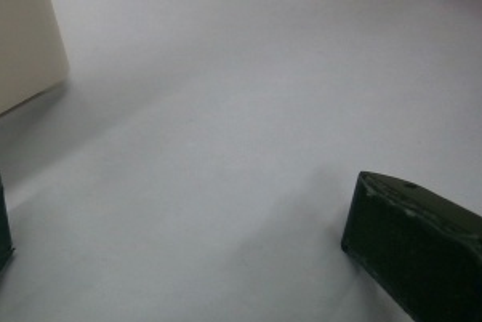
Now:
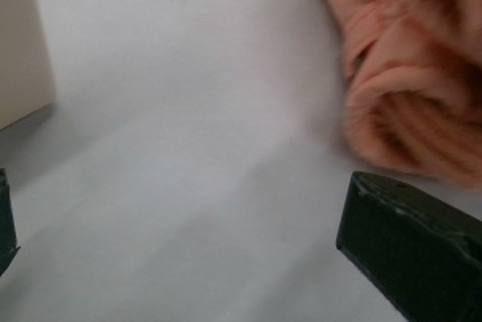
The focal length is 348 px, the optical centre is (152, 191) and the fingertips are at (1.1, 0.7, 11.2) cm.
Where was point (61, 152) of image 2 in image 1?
[74, 138]
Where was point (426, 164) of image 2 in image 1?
out of view
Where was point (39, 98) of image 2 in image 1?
[48, 75]
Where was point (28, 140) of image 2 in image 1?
[36, 123]
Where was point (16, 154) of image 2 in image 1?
[23, 140]
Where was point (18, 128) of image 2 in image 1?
[26, 110]
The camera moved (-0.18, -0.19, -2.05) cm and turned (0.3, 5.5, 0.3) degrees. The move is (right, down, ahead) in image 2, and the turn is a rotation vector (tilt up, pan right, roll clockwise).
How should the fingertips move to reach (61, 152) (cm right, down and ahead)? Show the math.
Same point in image 1: (74, 138)
Lens distortion: small
Without the rotation = (74, 138) rotated by (-0.3, -5.5, -0.3) degrees = (38, 139)
Disparity in x = 38 - 61 = -23 px
Pixels from centre = 38 - 152 = -114 px
Depth = (focal length · move right - pixels from centre · move ahead) / disparity = (348 · (-0.18) - (-114) · (-2.05)) / (-23) = (-62.64 - 233.7) / (-23) = -296.34 / (-23) = 12.9 cm
Right of the camera = (x - centre x) · depth / focal length = (61 - 152) · 12.9 / 348 = -3.4 cm
Down from the camera = (y - centre y) · depth / focal length = (152 - 191) · 12.9 / 348 = -1.4 cm
Offset = (right, down, depth) - fingertips = (-3.4, -1.4, 12.9) - (1.1, 0.7, 11.2) = (-4.5, -2.1, 1.7) cm
Would the fingertips close on that exact spot? no
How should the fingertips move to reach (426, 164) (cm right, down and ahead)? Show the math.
Same point in image 1: out of view, so can't triangulate
Depth ≈ 12.5 cm
Right of the camera ≈ 10.0 cm
Down from the camera ≈ -1.0 cm
Offset = (right, down, depth) - fingertips = (10.0, -1.0, 12.5) - (1.1, 0.7, 11.2) = (8.9, -1.7, 1.3) cm
Would the fingertips close on that exact spot? no
